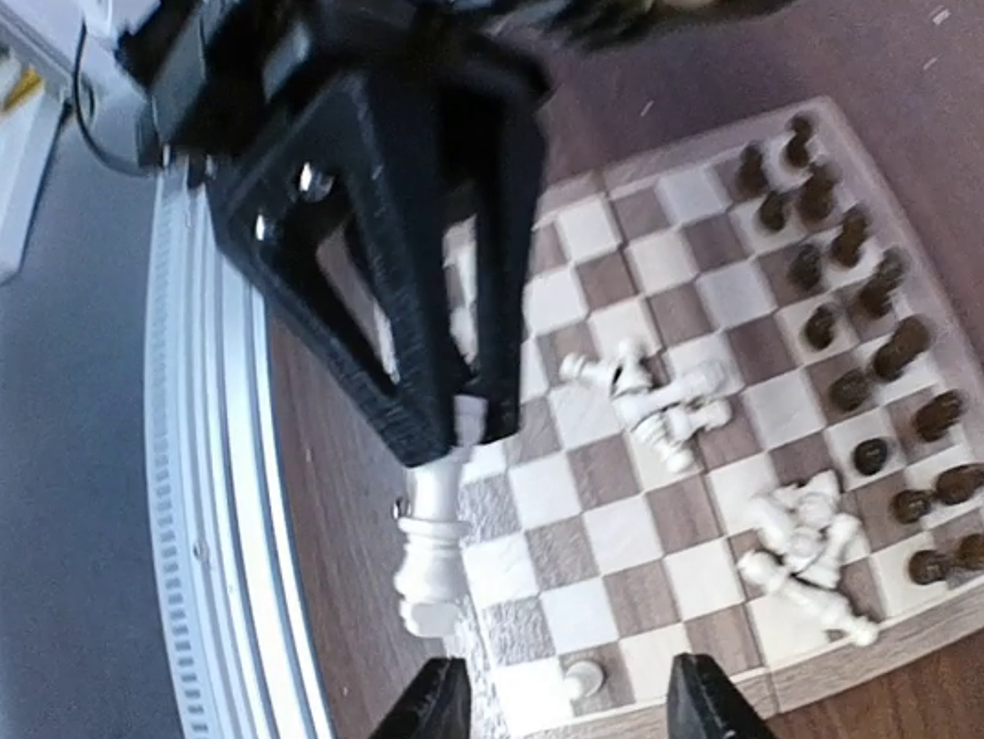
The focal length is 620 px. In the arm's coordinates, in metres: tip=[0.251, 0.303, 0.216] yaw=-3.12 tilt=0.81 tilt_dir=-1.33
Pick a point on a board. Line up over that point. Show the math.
Board: pixel (600, 556)
Where the gripper would land: (659, 621)
Gap right in the picture ~ -0.026 m
Gap up in the picture ~ 0.032 m
Picture right, in the arm's axes = (cos(yaw), sin(yaw)) = (cos(-3.12), sin(-3.12)) = (-1.000, -0.022)
Picture up, in the arm's axes = (-sin(yaw), cos(yaw)) = (0.022, -1.000)
Move = gap right * picture right + gap up * picture up = -0.026 * (-1.000, -0.022) + 0.032 * (0.022, -1.000) = (0.027, -0.031) m
Target = tip + move = (0.251, 0.303) + (0.027, -0.031) = (0.278, 0.272) m
Distance to move = sqrt(0.027**2 + (-0.031)**2) = 0.041 m
Already lined up (within 0.02 m)? 0.041 >= 0.02, so no
